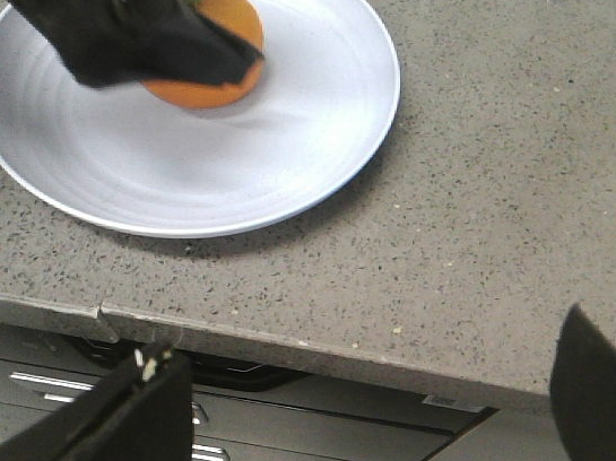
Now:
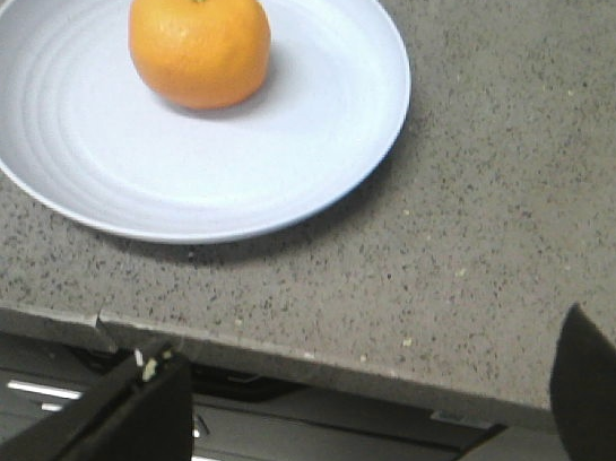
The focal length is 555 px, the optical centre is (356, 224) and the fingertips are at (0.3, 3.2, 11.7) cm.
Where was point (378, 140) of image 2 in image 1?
[369, 137]
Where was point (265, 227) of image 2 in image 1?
[258, 222]
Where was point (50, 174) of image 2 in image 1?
[50, 172]
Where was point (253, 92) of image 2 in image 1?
[248, 91]
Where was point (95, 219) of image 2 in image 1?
[95, 215]
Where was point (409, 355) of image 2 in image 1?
[399, 342]
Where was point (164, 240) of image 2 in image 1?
[162, 234]
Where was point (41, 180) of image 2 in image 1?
[41, 178]
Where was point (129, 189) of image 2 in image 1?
[128, 186]
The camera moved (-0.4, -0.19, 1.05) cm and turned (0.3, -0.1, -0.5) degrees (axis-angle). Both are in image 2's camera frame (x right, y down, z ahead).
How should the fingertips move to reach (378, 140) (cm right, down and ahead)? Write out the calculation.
Match in image 1: (369, 137)
Lens distortion: small
Without the rotation = (369, 137) rotated by (-0.3, 0.1, 0.5) degrees = (371, 140)
Disparity in x = 371 - 378 = -7 px, too small to triangulate
Estimated depth ≈ 29.7 cm
Right of the camera = (x - centre x) · depth / focal length = (378 - 356) · 29.7 / 555 = 1.2 cm
Down from the camera = (y - centre y) · depth / focal length = (140 - 224) · 29.7 / 555 = -4.5 cm
Offset = (right, down, depth) - fingertips = (1.2, -4.5, 29.7) - (0.3, 3.2, 11.7) = (0.9, -7.7, 18.0) cm
Is that point where the fingertips would close? no
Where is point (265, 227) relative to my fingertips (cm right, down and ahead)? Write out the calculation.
Match in image 1: (258, 222)
Lens distortion: small
Without the rotation = (258, 222) rotated by (-0.3, 0.1, 0.5) degrees = (259, 224)
Disparity in x = 259 - 265 = -6 px, too small to triangulate
Estimated depth ≈ 25.0 cm
Right of the camera = (x - centre x) · depth / focal length = (265 - 356) · 25.0 / 555 = -4.1 cm
Down from the camera = (y - centre y) · depth / focal length = (227 - 224) · 25.0 / 555 = 0.1 cm
Offset = (right, down, depth) - fingertips = (-4.1, 0.1, 25.0) - (0.3, 3.2, 11.7) = (-4.4, -3.1, 13.3) cm
Is that point where the fingertips would close? no
